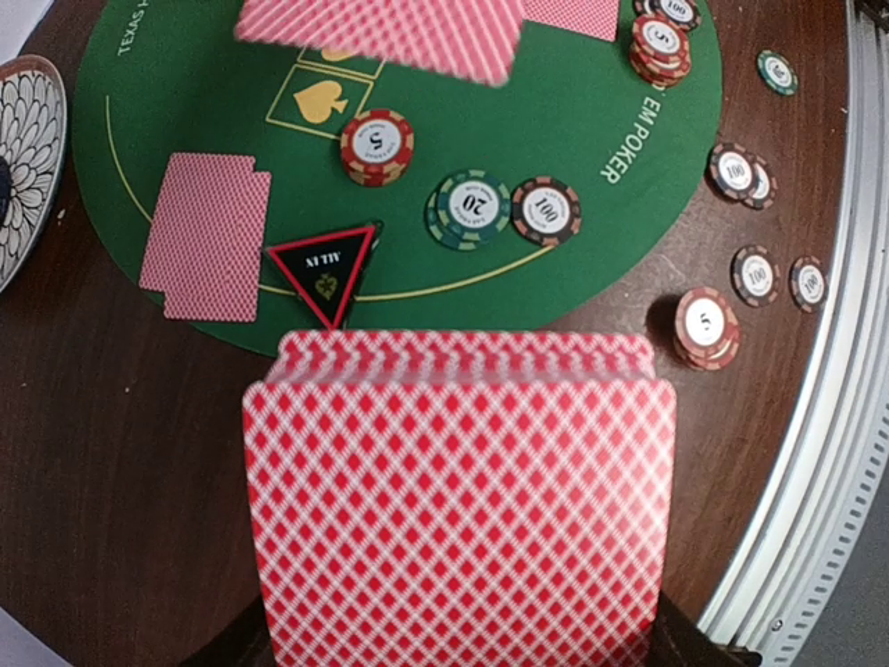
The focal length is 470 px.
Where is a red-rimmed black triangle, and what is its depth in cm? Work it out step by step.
Position in the image: (322, 267)
Endpoints: (323, 235), (345, 322)
Size in the image = sqrt((345 - 323)^2 + (322 - 235)^2) = 90 px
Actual size: about 4.8 cm
Depth = focal length * actual size / size in the image = 470 * 4.8 / 90 = 25.1 cm
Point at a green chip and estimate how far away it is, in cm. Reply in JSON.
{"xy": [775, 70], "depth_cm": 25.7}
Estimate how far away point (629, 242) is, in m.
0.253
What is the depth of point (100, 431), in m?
0.245
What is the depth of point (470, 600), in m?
0.063
